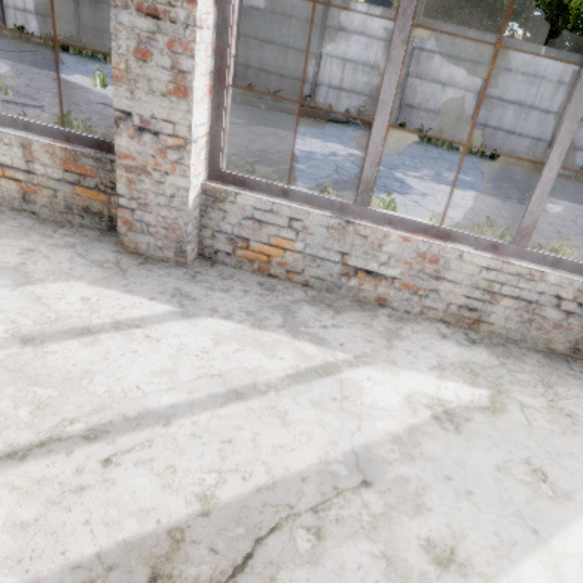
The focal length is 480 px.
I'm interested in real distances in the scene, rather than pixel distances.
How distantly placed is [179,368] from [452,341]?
2.11 metres

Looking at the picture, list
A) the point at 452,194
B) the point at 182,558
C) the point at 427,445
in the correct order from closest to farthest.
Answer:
the point at 182,558, the point at 427,445, the point at 452,194

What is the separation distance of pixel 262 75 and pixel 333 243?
15.7m

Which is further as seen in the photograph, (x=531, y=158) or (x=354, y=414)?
(x=531, y=158)

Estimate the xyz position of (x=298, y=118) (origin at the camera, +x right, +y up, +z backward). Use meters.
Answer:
(0.33, 5.81, -15.95)

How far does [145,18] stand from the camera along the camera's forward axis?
10.8 ft

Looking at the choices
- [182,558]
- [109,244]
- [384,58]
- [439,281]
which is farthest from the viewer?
[384,58]

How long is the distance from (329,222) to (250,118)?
1197 cm

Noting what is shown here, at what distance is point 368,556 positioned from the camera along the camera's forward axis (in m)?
2.17

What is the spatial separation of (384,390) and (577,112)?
2330 mm

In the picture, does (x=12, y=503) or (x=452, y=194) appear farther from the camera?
(x=452, y=194)

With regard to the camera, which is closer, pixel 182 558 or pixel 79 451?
pixel 182 558

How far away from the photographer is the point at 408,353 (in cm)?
353

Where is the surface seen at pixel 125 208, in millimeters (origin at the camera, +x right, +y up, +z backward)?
(-1295, 670, -4047)

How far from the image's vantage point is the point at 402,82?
1530 centimetres

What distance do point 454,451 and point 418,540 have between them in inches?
26.2

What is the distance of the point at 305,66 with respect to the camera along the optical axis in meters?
17.1

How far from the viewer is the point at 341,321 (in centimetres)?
378

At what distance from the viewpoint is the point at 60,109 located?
12.0m

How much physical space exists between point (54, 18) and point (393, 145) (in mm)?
13707

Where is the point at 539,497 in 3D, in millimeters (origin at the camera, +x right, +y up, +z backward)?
(1404, -1161, -2529)

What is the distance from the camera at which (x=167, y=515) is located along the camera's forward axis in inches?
89.2

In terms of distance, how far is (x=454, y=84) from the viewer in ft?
52.0
